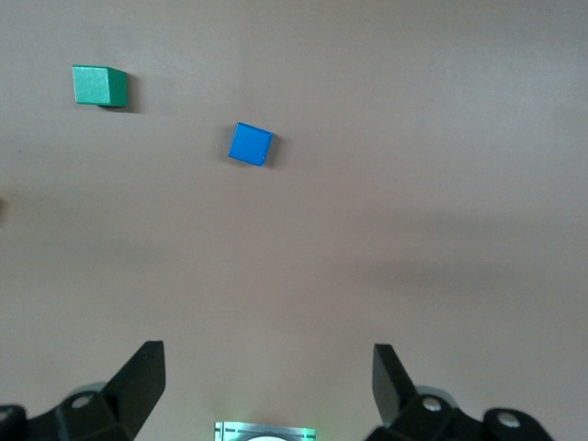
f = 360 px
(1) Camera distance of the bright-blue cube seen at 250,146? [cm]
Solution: 50 cm, roughly.
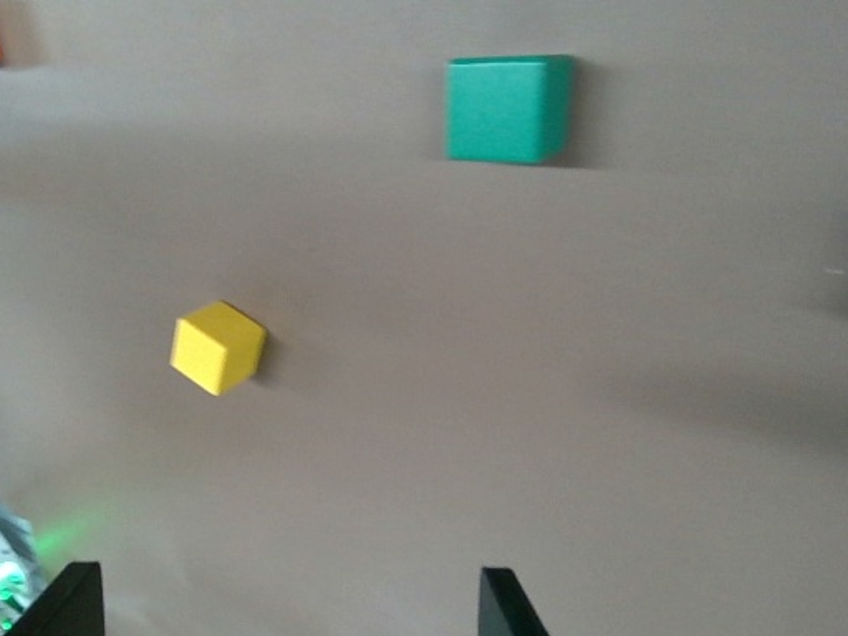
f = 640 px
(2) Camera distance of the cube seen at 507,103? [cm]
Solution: 31 cm, roughly.
